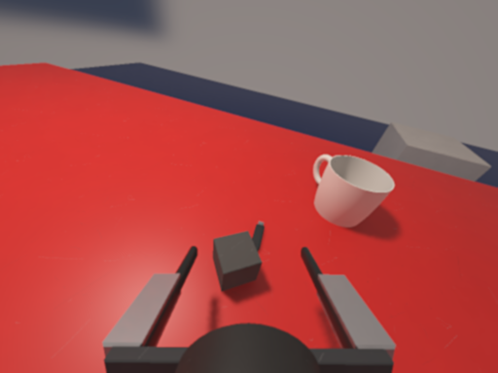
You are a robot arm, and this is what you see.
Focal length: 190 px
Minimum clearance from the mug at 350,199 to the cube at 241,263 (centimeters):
13.6
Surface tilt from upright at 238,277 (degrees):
0
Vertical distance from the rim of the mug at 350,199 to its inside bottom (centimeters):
7.0
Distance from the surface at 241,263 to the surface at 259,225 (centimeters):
8.5
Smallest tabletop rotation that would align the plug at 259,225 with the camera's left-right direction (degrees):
76
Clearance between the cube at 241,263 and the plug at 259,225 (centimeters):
0.7
